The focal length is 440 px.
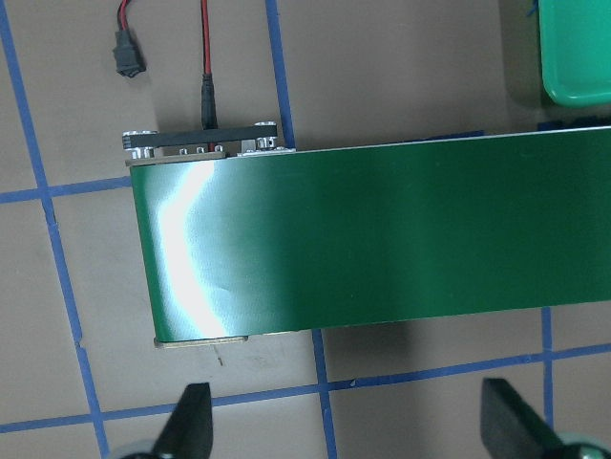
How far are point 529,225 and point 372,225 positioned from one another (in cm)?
13.0

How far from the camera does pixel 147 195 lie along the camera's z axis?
1.154 ft

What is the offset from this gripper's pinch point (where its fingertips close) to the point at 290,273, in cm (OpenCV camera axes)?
(-2.7, -2.2, 20.6)

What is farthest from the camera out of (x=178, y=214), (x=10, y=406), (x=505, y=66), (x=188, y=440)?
(x=10, y=406)

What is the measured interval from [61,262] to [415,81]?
1.257 ft

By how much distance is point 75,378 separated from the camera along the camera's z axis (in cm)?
45.7

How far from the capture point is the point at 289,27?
1.319 feet

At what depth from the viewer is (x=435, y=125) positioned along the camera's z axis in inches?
16.62

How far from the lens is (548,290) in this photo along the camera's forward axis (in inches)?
14.79

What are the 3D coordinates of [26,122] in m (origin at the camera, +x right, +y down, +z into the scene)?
(-0.261, -0.100, 0.409)

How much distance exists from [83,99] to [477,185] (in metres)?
0.357

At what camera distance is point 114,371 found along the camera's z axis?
45.7cm

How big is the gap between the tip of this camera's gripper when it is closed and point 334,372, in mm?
318

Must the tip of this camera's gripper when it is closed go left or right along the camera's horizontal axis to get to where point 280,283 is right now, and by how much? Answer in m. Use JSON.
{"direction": "left", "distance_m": 0.036}

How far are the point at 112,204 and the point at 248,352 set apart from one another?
0.200m

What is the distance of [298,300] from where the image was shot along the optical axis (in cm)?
37.0

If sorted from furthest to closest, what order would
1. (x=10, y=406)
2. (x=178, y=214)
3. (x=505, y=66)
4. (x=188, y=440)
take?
(x=10, y=406) > (x=505, y=66) > (x=178, y=214) > (x=188, y=440)

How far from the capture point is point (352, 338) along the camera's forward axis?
45.8cm

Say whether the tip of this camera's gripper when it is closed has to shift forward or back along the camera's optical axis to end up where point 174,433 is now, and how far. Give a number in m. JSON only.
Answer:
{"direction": "back", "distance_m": 0.046}

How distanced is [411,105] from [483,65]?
7.5cm

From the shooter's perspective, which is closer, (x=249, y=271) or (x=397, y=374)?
(x=249, y=271)

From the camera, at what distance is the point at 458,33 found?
0.408 m

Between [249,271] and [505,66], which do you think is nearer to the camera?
[249,271]

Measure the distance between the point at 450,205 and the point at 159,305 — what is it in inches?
9.95

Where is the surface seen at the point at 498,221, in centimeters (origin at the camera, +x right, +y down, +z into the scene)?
(15.7, -0.8, 36.5)

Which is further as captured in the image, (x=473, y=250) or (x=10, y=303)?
(x=10, y=303)

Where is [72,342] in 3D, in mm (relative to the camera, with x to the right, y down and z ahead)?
(-240, 113, 449)
